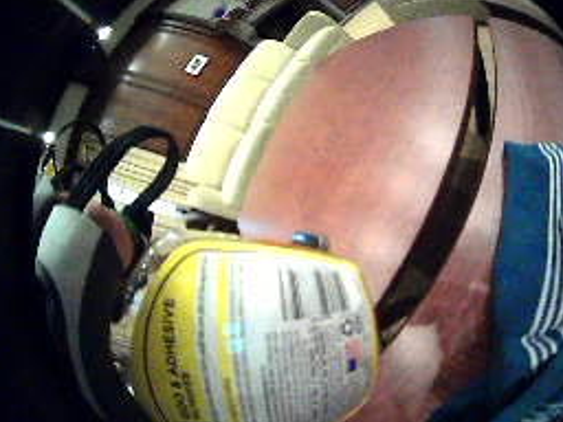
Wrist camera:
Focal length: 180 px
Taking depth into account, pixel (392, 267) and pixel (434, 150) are 15.7 cm apart.
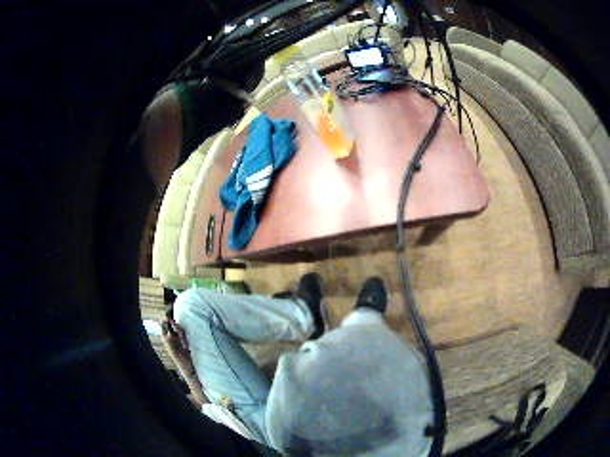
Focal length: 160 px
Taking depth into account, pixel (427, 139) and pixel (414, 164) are 6.3 cm apart.
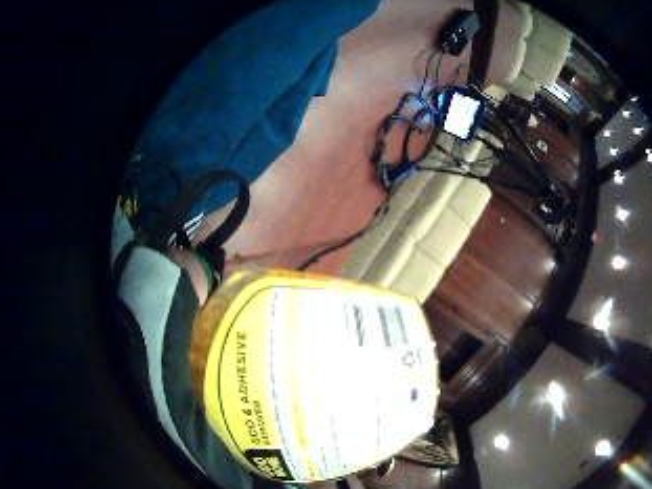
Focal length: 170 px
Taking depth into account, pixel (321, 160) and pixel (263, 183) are 8.3 cm apart.
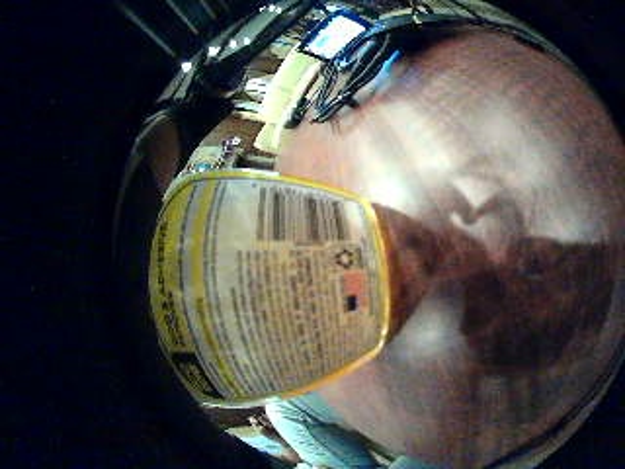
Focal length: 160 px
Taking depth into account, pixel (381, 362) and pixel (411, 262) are 8.4 cm apart.
